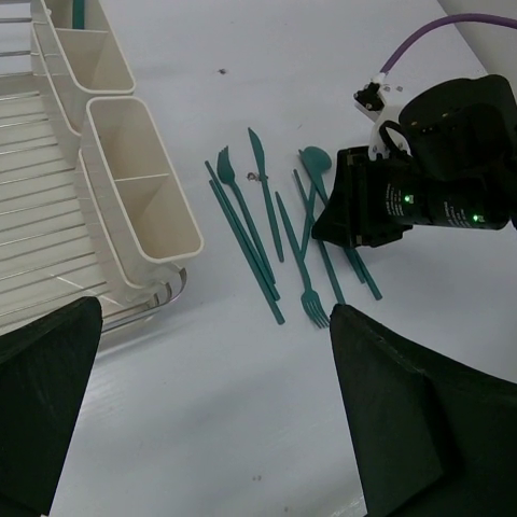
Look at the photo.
Q1. With the fork located at (310,301) as reference, answer right or left: where is the teal utensil handle located at (232,220) in the image?
A1. left

Q2. For the thin handle located at (284,214) to reach the location of the fork located at (310,301), what distances along the camera's left/right, up/down and forward/back are needed? Use inches. Use signs: + is right and down and forward.
A2. [+1.0, +4.1, -1.2]

Q3. As the frame is displayed, does the teal utensil handle located at (232,220) sit down or up from the fork located at (310,301)?
A3. up

